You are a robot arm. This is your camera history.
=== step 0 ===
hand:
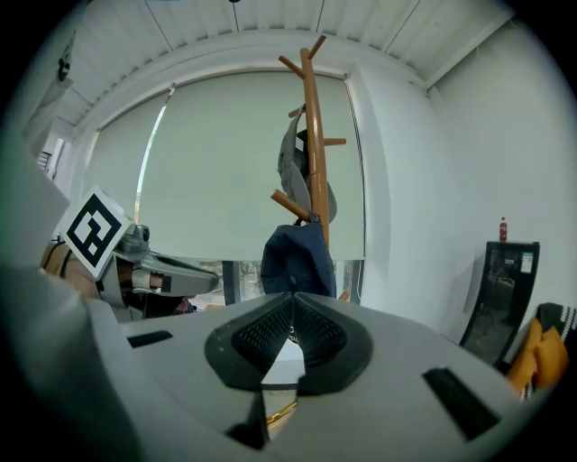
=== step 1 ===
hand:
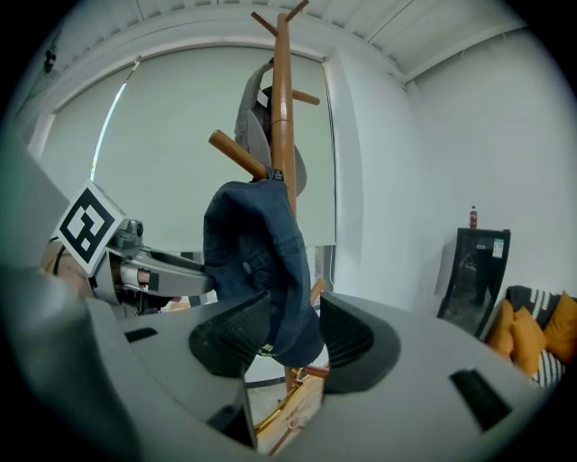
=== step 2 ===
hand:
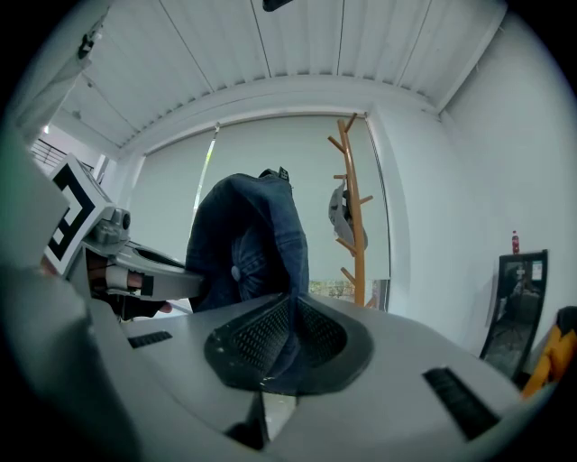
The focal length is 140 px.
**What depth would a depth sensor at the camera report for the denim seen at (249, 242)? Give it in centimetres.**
12.8

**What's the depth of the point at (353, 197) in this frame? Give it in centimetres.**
45.5

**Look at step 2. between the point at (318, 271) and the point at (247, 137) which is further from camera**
point at (247, 137)

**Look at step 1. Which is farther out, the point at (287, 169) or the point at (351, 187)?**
point at (351, 187)

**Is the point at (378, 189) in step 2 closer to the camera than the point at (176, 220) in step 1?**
No.

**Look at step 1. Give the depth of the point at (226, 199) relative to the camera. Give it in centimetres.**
12.7

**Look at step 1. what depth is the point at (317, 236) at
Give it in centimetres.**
82.9

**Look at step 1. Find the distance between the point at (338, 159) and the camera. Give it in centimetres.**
84.0

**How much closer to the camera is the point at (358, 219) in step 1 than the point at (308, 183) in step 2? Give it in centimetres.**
39.5

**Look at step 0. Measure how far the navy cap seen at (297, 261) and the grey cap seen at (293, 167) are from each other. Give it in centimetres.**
18.4

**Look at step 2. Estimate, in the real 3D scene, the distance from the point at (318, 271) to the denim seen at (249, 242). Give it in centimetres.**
91.8

